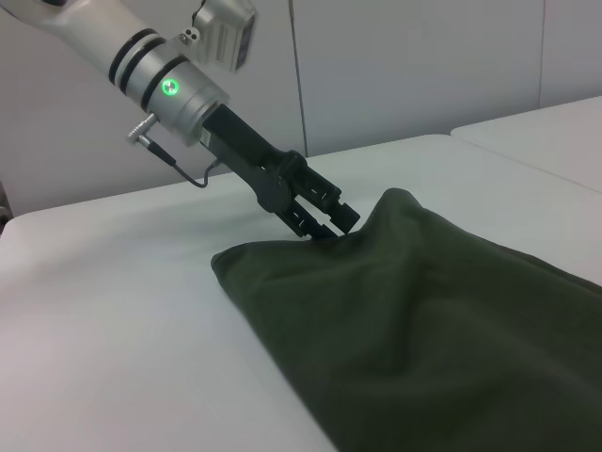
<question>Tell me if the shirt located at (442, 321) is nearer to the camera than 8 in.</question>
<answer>No.</answer>
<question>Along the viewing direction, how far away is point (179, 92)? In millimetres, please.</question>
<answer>472 mm.</answer>
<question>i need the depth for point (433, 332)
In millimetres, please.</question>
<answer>375 mm.</answer>
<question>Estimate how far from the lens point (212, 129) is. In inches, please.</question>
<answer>18.9 in.</answer>
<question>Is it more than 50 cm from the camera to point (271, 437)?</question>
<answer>No.</answer>
